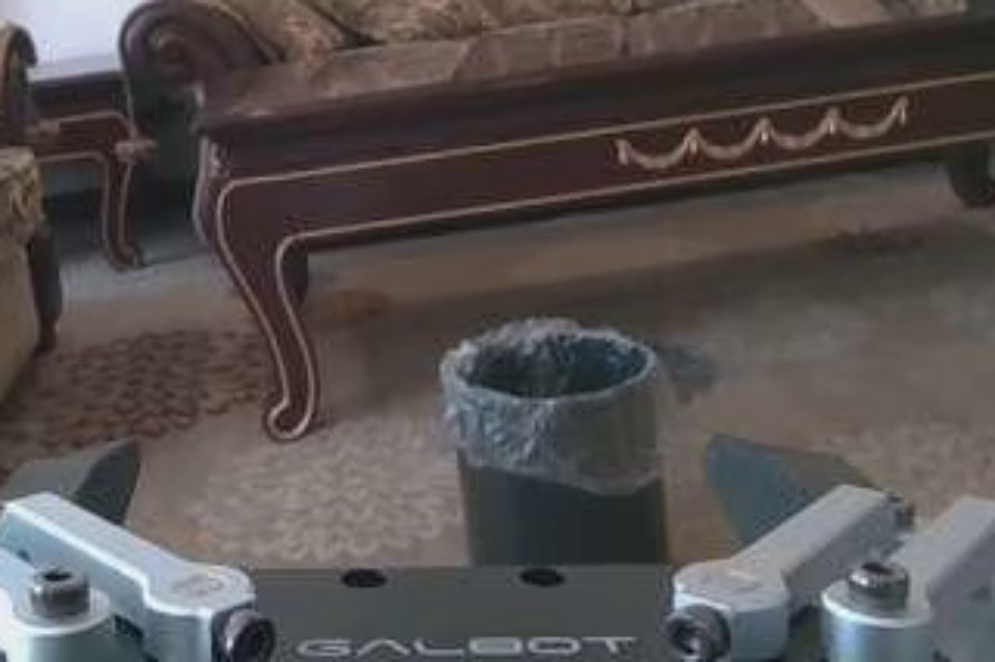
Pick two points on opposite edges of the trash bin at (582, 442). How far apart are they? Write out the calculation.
True span ≈ 20.2 cm
Edges: (455, 442), (657, 442)
Apparent span = 657 - 455 = 202 px
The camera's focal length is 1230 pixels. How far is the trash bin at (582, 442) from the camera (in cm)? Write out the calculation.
Depth = focal length · true span / apparent span = 1230 · 20.2 / 202 = 123.0 cm
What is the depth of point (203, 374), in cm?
220.9
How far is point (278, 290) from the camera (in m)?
1.827
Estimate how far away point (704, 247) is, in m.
2.621
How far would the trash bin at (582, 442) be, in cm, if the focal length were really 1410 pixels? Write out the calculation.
Depth = focal length · true span / apparent span = 1410 · 20.2 / 202 = 141.0 cm
